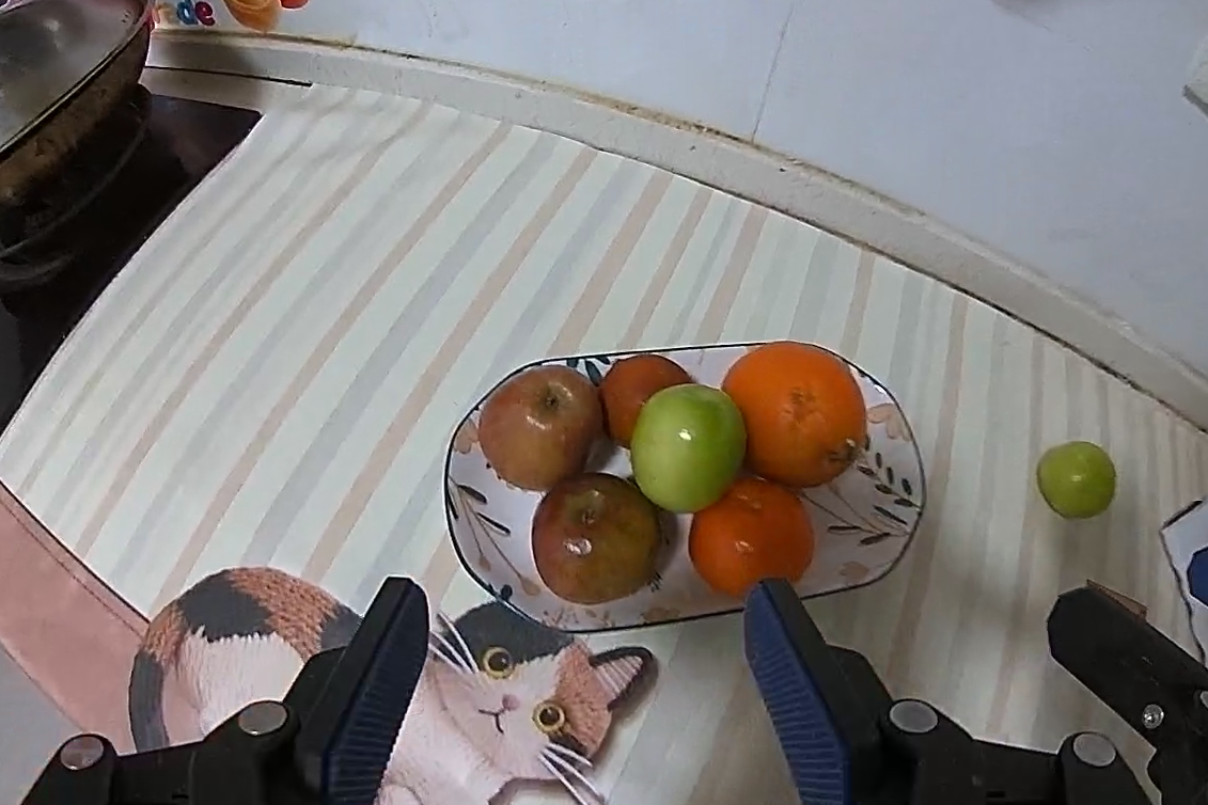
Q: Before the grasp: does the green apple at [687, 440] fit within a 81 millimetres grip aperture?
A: yes
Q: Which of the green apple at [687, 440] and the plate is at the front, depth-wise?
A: the green apple
